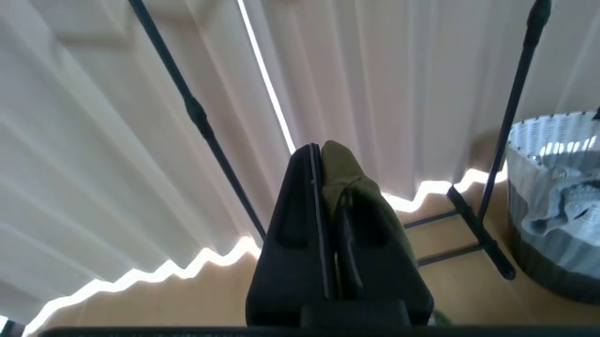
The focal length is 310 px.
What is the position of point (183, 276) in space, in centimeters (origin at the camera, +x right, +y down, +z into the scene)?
(-49.7, 46.9, 131.5)

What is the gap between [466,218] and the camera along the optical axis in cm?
116.4

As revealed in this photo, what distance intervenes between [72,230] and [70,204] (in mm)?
151

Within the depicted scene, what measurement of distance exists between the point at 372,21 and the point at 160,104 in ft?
1.929

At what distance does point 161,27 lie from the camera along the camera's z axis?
2.196ft

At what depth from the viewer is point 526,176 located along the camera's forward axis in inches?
31.58

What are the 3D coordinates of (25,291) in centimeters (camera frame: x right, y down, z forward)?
(-113.2, 51.4, 125.3)

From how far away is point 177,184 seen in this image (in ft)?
3.209

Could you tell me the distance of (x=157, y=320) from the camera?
3.981ft

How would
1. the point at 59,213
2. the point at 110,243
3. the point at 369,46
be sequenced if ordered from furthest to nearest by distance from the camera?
the point at 110,243
the point at 59,213
the point at 369,46

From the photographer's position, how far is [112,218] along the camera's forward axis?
3.458 ft

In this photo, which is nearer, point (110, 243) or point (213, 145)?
point (213, 145)

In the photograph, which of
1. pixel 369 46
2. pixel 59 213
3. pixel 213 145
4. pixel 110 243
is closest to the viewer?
pixel 213 145

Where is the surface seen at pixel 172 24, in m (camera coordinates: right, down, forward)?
(-0.282, -0.324, 0.683)

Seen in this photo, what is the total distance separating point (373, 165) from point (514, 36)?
1.837ft

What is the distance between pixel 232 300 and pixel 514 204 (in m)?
1.043

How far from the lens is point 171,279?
1.319 m

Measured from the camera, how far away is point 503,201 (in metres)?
1.155

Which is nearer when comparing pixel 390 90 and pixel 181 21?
pixel 181 21

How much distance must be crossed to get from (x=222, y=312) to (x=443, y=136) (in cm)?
105.4

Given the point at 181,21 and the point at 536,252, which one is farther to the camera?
the point at 536,252

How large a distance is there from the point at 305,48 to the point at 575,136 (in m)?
0.810

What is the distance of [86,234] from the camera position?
1.097 metres
